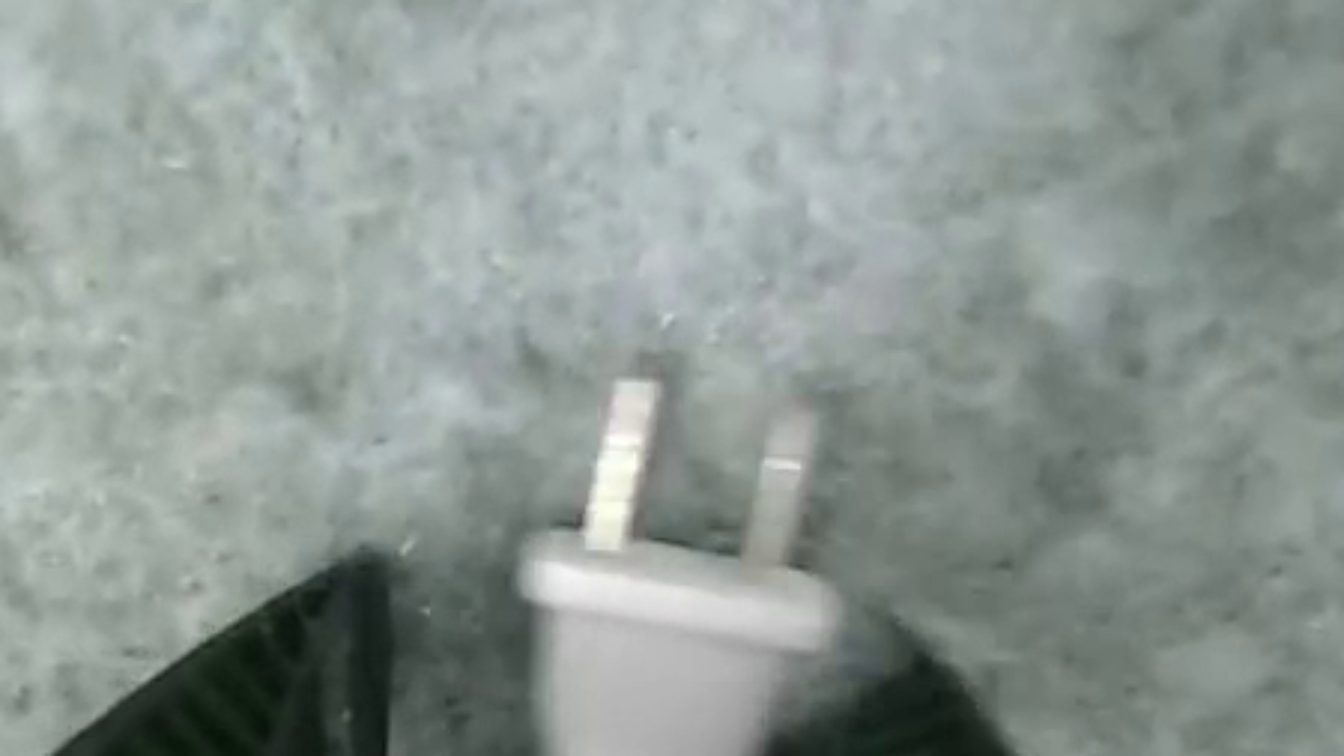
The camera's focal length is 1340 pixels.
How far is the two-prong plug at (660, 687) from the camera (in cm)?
12.4
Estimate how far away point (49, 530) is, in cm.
11.4
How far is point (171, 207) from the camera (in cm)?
10.5
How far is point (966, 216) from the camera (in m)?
0.108
